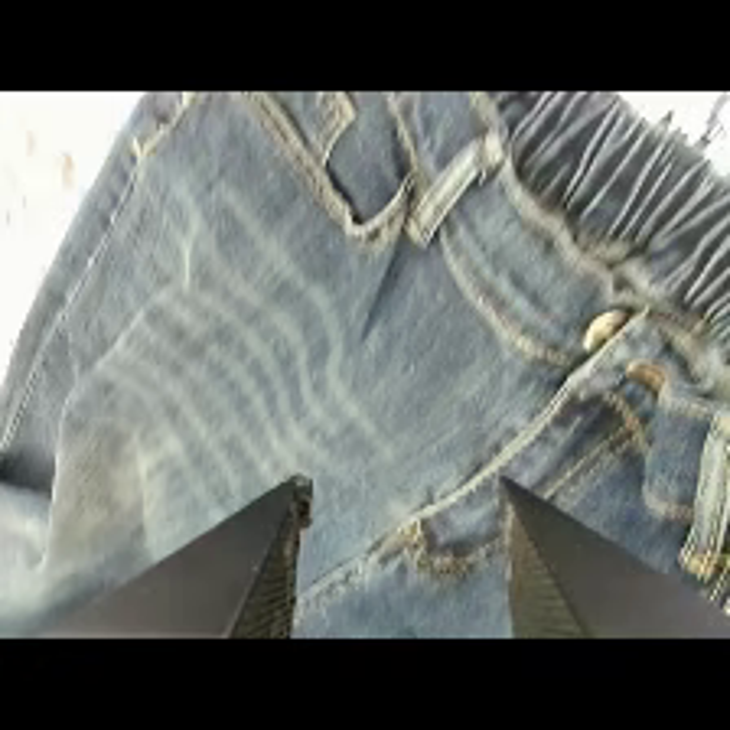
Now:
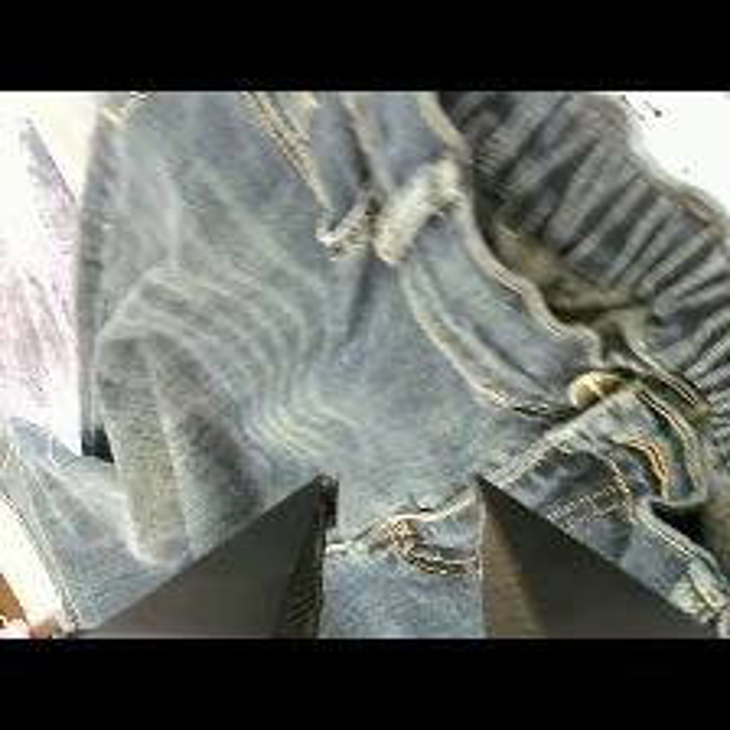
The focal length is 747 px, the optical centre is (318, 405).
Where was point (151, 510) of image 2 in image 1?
[85, 539]
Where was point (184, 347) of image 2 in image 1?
[164, 391]
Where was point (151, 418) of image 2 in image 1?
[108, 452]
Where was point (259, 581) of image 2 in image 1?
on the gripper
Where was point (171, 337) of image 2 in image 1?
[152, 382]
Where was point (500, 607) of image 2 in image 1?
on the gripper
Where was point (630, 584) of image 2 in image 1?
on the gripper
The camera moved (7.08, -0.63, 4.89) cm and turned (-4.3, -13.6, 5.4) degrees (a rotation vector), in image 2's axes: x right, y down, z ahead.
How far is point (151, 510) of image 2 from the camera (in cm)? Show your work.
In image 1: (85, 539)
Lens distortion: small
Corrected for the turn = (85, 539) rotated by (4.3, 13.6, -5.4) degrees = (281, 489)
Shift in x = 281 - 151 = 130 px
Pixels from centre = 281 - 318 = -37 px
Depth = (focal length * move right - pixels from centre * move ahead) / shift = (747 * 7.08 - (-37) * 4.89) / 130 = (5288.76 - (-180.93)) / 130 = 5469.69 / 130 = 42.1 cm
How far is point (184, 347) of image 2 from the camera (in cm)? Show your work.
In image 1: (164, 391)
Lens distortion: small
Corrected for the turn = (164, 391) rotated by (4.3, 13.6, -5.4) degrees = (340, 341)
Shift in x = 340 - 184 = 156 px
Pixels from centre = 340 - 318 = 22 px
Depth = (focal length * move right - pixels from centre * move ahead) / shift = (747 * 7.08 - 22 * 4.89) / 156 = (5288.76 - 107.58) / 156 = 5181.18 / 156 = 33.2 cm
